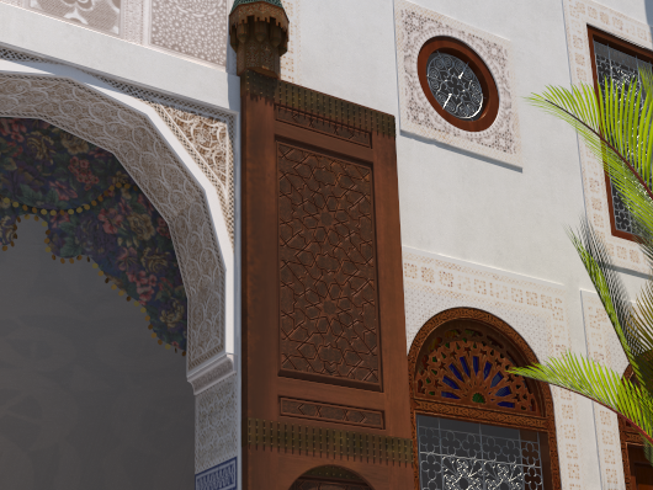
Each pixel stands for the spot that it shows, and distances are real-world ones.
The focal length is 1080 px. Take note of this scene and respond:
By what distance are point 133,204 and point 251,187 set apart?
42cm

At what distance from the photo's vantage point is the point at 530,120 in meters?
4.24

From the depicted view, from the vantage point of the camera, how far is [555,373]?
3127 mm

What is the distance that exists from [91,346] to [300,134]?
238cm

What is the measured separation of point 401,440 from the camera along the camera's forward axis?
3.25m

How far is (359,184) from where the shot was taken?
3.54 metres

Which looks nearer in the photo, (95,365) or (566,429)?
(566,429)

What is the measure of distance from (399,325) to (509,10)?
5.30 ft

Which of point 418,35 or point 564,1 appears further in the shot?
point 564,1

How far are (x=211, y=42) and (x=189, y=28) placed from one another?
0.08 meters

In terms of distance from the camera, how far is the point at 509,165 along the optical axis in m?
4.08

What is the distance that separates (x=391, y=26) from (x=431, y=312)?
1.09 metres

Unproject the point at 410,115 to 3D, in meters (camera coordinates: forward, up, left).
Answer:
(3.88, 0.45, -0.30)

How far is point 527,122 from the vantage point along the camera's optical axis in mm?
4225

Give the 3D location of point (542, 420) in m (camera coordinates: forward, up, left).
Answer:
(3.70, -0.61, -0.75)

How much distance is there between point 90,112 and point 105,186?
0.24 meters

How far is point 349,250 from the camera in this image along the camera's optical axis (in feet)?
11.2

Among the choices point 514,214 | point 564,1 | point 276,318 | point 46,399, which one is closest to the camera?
point 276,318

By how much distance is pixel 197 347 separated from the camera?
3274 mm

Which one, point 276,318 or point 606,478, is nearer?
point 276,318

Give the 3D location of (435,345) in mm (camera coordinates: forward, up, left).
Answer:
(3595, -336, -364)

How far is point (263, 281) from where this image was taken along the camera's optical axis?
319 cm

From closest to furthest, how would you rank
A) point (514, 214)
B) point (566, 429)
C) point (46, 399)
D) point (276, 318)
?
point (276, 318), point (566, 429), point (514, 214), point (46, 399)
